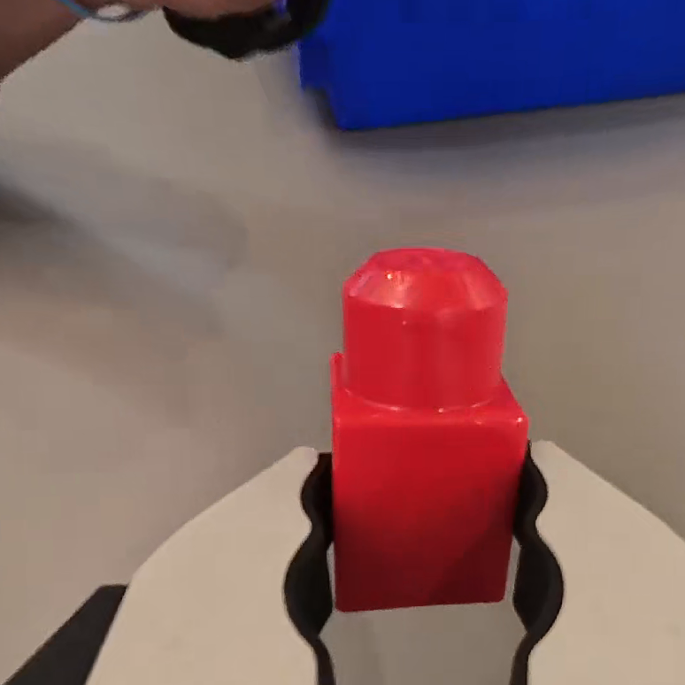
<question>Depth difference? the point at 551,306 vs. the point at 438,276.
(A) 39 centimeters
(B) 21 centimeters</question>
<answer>(B)</answer>
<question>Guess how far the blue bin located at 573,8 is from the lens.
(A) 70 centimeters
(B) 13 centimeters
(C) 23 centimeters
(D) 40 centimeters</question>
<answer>(D)</answer>
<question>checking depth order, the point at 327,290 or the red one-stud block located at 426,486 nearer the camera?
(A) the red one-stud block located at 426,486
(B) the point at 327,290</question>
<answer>(A)</answer>
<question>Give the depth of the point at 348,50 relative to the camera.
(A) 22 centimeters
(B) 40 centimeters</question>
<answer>(B)</answer>
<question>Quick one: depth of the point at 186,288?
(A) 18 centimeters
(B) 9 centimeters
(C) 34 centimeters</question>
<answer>(C)</answer>
